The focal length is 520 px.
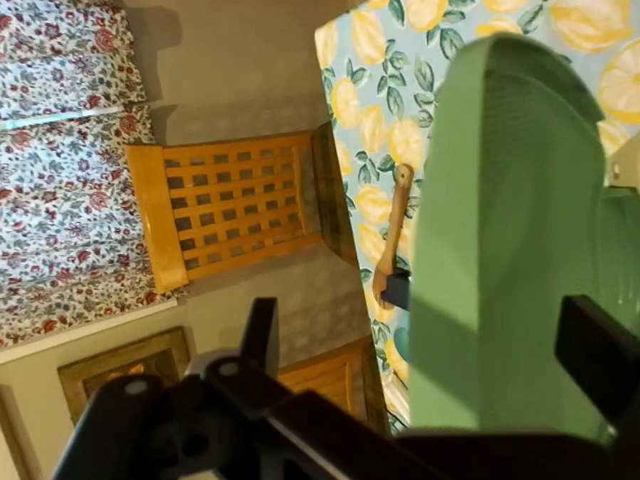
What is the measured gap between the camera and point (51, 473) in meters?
1.448

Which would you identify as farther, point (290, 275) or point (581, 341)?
point (290, 275)

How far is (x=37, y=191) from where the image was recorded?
1.413 meters

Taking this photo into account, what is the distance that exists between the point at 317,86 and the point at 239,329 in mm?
909

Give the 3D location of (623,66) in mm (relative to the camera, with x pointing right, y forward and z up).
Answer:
(285, 493, 164)

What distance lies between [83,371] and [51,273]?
296mm

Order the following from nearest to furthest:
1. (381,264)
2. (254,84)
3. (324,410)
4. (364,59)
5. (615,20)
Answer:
(324,410), (615,20), (364,59), (381,264), (254,84)

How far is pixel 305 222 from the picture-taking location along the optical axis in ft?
5.549

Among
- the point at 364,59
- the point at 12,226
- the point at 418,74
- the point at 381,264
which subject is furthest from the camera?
the point at 12,226

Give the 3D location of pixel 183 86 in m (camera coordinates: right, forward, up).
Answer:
(-0.426, 1.639, 0.478)

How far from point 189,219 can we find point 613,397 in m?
1.457

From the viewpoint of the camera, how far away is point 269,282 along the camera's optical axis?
1.814m

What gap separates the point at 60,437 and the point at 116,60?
1080 mm

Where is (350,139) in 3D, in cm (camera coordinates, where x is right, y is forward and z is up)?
(5.2, 88.3, 17.0)

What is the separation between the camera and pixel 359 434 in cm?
8.7

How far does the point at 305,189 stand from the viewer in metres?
1.662

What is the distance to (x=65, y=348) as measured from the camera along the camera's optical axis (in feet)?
4.793

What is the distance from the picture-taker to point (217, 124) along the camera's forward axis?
5.582 feet

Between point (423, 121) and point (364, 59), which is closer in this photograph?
point (423, 121)

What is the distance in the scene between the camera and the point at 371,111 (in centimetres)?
82.0

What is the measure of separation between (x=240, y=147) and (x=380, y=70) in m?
0.819

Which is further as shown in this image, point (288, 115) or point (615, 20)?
point (288, 115)

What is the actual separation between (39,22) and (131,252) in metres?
0.658
